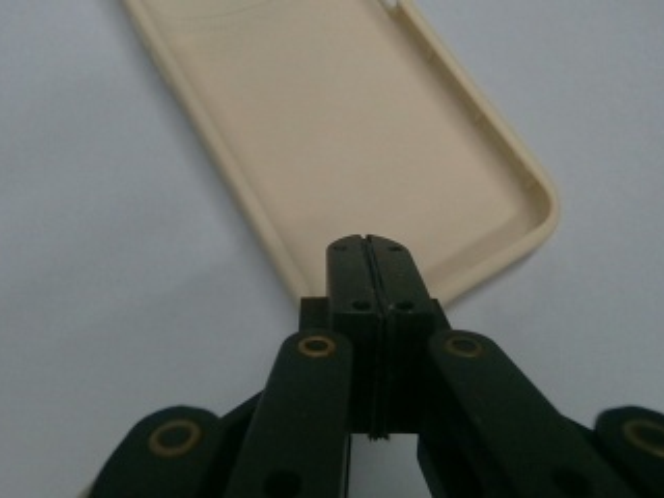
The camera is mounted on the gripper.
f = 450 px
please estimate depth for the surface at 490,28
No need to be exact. 0.17 meters from the camera.
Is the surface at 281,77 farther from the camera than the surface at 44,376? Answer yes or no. yes
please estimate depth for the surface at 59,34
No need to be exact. Somewhere near 0.14 meters.
